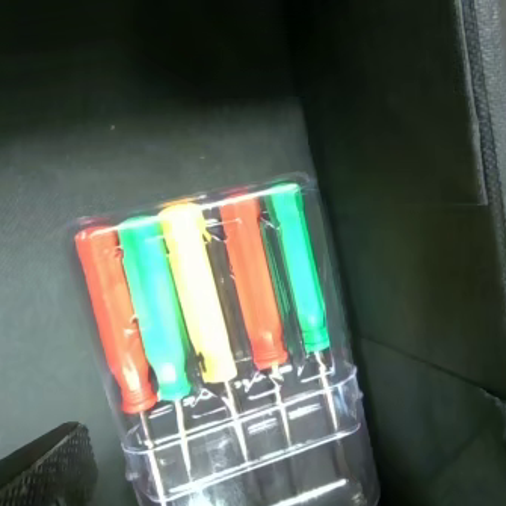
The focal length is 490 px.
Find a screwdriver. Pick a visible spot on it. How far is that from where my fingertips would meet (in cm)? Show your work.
Where the fingertips would meet: pixel (302, 450), depth ≈ 9.5 cm
Screwdriver: pixel (142, 233), depth ≈ 13.1 cm
Forward = object depth - fingertip depth = 13.1 - 9.5 = 3.6 cm
Right of the fingertips ≈ -4.3 cm
Down from the fingertips ≈ -4.5 cm
Distance = sqrt(forward^2 + right^2 + down^2) = sqrt(3.6^2 + (-4.3)^2 + (-4.5)^2) = 7.2 cm
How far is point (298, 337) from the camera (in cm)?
15.3
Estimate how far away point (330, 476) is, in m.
0.163
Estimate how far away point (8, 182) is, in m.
0.133
